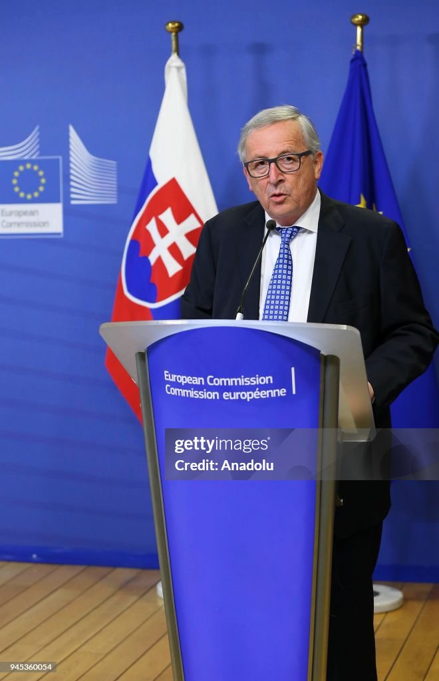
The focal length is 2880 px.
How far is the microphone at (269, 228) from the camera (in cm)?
510.8
